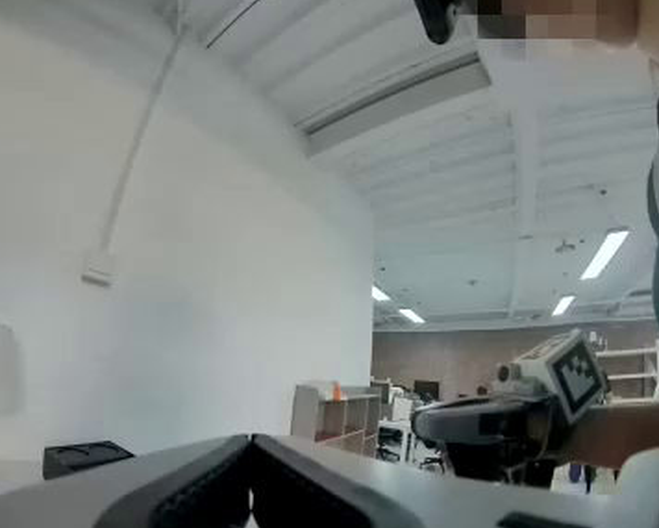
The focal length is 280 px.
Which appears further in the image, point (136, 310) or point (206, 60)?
point (206, 60)

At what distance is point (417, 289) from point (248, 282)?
4073 millimetres

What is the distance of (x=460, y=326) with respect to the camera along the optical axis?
500.6 cm

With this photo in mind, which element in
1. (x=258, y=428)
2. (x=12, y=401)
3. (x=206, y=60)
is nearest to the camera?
(x=12, y=401)

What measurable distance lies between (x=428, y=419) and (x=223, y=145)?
4.231ft

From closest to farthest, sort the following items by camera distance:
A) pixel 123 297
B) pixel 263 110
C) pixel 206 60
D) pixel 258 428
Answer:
pixel 123 297
pixel 258 428
pixel 206 60
pixel 263 110

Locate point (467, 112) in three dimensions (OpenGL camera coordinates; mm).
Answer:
(871, 919, -1650)

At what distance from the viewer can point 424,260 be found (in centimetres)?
376.6

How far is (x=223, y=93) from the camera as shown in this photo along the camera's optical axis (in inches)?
48.64

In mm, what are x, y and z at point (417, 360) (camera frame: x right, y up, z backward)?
(1745, -1792, -5314)

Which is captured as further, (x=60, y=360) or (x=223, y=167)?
(x=223, y=167)

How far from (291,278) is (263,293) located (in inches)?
9.02

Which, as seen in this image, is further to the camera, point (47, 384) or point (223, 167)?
point (223, 167)

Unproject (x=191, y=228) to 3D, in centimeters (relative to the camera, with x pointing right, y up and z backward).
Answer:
(-50.4, 14.3, -96.1)

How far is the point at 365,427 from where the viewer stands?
168.6cm

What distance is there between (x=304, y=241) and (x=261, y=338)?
639mm

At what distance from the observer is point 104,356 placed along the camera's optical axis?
603mm

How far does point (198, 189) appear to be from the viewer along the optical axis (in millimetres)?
1018

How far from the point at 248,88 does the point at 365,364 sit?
79.21 inches

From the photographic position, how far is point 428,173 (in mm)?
2231

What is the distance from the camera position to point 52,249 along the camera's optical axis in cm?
52.6

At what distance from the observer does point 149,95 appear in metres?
0.872

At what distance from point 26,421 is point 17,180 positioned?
67.3 centimetres
